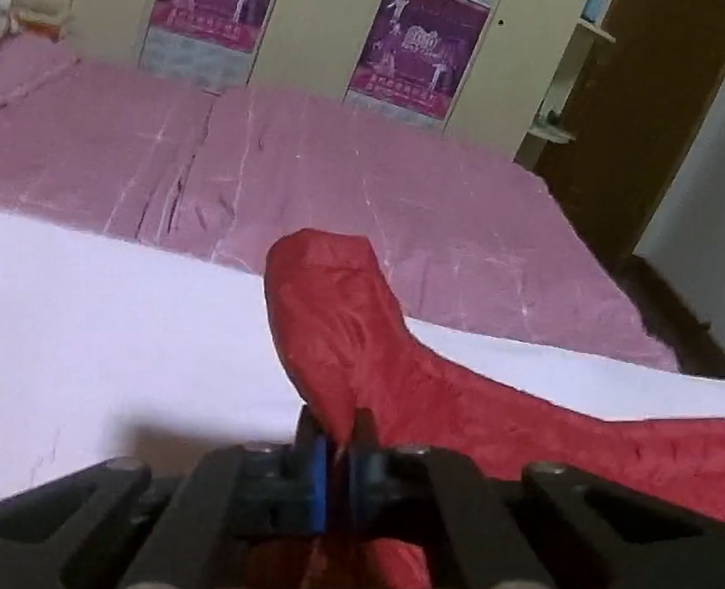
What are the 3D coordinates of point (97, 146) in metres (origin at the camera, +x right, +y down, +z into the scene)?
(-0.523, -0.288, 1.105)

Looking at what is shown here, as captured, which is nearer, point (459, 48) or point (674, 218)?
point (459, 48)

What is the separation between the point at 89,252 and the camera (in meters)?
0.32

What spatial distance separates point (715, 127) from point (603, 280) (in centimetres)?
218.0

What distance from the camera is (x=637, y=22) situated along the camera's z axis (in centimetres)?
248.2

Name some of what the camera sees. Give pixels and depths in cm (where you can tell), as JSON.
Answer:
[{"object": "red quilted garment", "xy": [648, 458]}, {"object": "brown door", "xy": [674, 86], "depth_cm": 268.5}, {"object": "darker pink bed", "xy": [312, 196], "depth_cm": 118.4}]

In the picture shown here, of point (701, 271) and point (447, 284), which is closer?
point (447, 284)

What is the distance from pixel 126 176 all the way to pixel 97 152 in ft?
0.36

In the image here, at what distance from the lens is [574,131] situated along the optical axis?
9.117 ft

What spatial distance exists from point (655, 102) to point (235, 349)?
3.04 meters

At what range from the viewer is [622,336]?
45.52 inches

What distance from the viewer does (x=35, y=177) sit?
36.28 inches

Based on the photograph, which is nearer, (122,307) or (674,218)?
(122,307)

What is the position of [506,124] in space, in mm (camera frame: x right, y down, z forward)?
(573, -663, 2302)

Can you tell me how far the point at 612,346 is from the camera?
1112 millimetres

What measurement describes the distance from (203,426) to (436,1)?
82.45 inches

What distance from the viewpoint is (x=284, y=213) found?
109.3 cm

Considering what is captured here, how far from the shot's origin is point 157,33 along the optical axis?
194.5 cm
